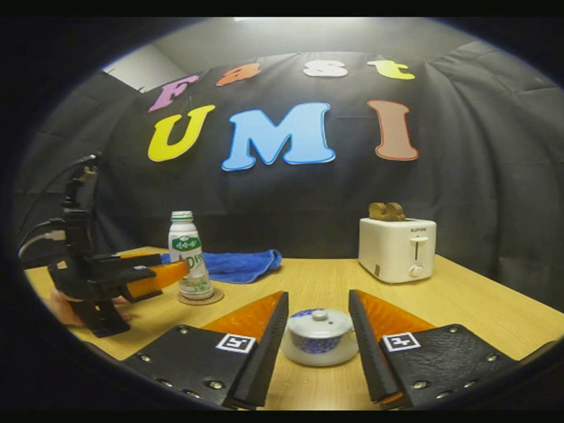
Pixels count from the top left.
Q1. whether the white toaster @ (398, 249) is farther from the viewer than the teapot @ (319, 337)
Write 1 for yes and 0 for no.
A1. 1

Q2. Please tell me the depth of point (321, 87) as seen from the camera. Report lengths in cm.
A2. roughly 56.8 centimeters

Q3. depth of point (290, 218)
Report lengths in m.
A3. roughly 0.604 meters

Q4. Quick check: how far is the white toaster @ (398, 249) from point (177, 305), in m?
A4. roughly 0.460 meters

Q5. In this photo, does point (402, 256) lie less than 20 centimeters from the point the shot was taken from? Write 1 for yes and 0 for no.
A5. 0

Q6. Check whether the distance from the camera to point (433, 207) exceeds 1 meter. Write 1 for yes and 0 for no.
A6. 0

